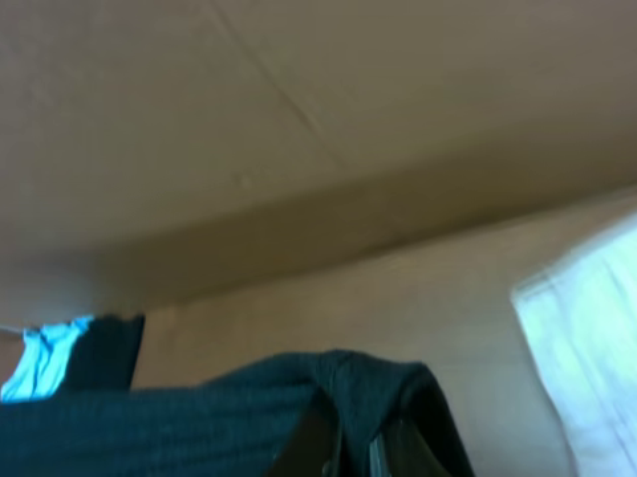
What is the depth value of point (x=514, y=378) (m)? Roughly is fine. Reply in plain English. Around 0.46 m.
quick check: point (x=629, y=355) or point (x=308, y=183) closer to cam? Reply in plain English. Point (x=629, y=355), by the look of it.
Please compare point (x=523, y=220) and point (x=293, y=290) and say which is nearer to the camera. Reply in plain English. Closer: point (x=523, y=220)
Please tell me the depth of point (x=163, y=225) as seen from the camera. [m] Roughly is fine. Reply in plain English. Roughly 0.54 m.
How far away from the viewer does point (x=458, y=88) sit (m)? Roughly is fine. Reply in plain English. Somewhere near 0.36 m.
